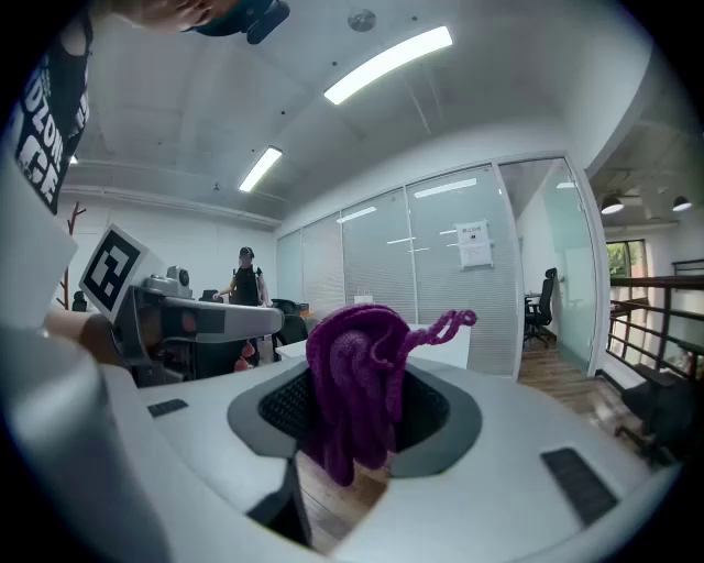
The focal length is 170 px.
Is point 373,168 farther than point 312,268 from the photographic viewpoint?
No

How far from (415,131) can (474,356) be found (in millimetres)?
2911

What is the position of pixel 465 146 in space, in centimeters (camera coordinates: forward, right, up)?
(142.8, 130.5, 151.9)

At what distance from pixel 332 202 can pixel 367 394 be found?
2969 millimetres

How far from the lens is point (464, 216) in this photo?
151.3 cm

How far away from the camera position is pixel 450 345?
2.663ft

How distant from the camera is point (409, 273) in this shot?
1.902 metres

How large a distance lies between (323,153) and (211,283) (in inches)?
133.13

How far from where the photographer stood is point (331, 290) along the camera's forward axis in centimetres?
270.5

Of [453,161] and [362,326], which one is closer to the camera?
[362,326]

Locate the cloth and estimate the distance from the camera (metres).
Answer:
[356,374], 0.078 metres

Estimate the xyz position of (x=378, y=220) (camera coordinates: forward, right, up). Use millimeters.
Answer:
(2148, 333, 752)

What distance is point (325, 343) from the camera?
3.28 inches

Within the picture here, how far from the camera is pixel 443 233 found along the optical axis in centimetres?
165.7

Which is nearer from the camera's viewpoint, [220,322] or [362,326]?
[362,326]

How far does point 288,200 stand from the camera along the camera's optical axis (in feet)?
11.696

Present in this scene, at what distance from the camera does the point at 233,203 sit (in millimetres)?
2959

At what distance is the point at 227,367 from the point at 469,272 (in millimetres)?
1902
